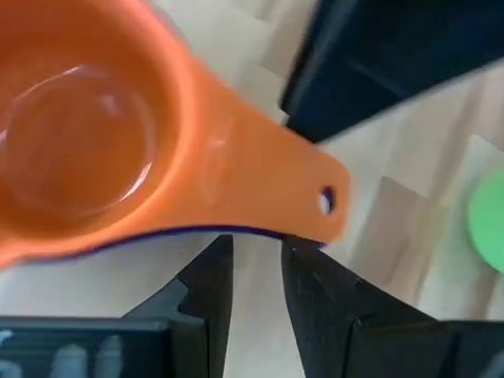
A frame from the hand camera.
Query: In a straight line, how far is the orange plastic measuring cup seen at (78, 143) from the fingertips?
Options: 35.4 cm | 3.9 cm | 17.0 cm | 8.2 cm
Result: 8.2 cm
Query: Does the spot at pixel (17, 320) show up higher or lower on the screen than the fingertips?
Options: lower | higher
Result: lower
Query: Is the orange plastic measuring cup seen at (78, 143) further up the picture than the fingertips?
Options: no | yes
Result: yes
